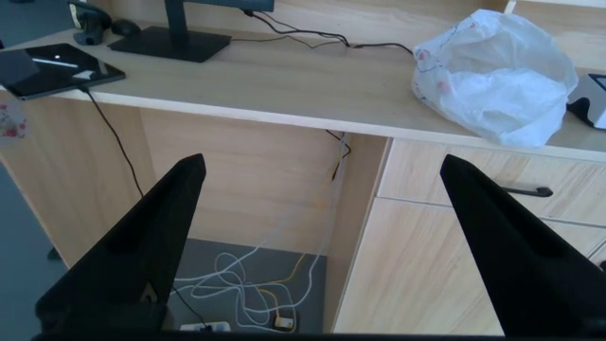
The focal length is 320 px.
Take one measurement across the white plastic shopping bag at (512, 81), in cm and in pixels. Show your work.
Physical size ≈ 24.1 cm
Endpoints: (432, 40), (566, 110)
Size in the image = √((566 − 432)² + (110 − 40)²) = 151 px
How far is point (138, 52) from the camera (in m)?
0.67
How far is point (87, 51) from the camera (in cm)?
66.3
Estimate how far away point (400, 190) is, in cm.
57.9
